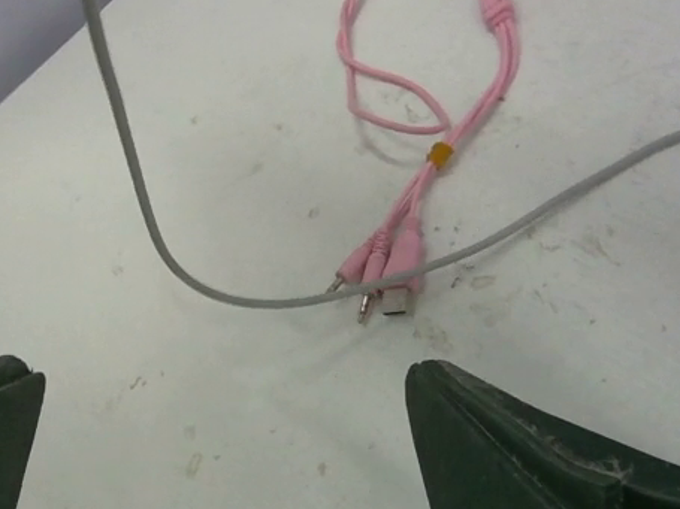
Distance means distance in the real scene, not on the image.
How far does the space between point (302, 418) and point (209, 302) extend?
91mm

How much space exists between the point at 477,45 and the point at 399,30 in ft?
0.18

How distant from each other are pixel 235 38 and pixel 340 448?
31.9 centimetres

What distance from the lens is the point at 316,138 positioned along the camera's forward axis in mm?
385

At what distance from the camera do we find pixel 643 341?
262 mm

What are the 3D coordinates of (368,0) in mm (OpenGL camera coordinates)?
(16, 165, -440)

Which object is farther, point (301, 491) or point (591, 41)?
point (591, 41)

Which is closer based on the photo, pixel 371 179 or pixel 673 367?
pixel 673 367

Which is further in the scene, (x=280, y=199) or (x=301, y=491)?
(x=280, y=199)

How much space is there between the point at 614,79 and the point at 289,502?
0.25 m

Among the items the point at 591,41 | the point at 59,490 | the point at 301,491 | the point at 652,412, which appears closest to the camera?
the point at 652,412

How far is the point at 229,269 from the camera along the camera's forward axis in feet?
1.15

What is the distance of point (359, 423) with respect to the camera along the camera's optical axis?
0.28m

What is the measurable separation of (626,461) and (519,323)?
19.2 centimetres

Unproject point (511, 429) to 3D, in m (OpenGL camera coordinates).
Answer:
(0.026, -0.027, -0.103)

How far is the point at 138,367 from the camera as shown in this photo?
33.3 centimetres

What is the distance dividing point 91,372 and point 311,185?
160mm

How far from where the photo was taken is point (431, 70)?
382mm

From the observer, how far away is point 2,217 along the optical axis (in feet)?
1.50

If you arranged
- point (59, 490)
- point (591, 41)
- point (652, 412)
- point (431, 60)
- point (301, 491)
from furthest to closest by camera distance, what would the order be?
point (431, 60), point (591, 41), point (59, 490), point (301, 491), point (652, 412)

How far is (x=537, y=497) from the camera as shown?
94 mm

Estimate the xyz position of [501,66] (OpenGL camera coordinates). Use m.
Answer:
(0.082, 0.097, -0.360)

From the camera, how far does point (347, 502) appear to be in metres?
0.26
